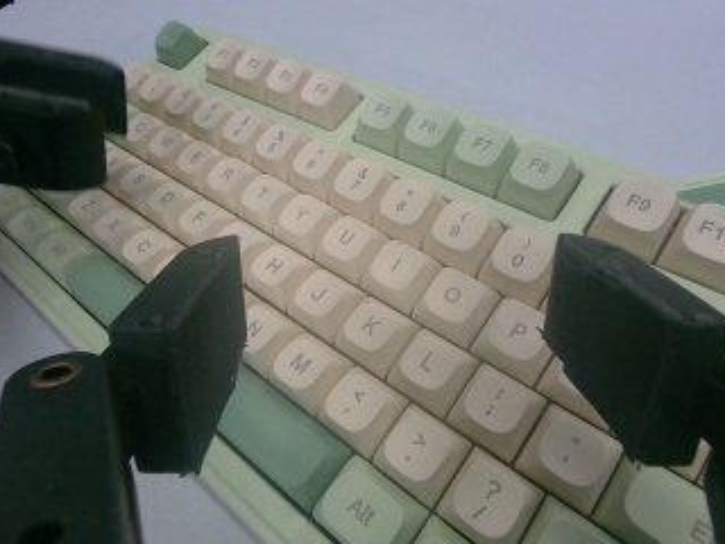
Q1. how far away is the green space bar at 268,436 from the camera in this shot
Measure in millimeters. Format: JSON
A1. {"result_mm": 125}

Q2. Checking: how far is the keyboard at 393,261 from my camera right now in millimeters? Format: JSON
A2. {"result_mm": 141}

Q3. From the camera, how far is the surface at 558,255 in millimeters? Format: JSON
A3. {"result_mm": 86}

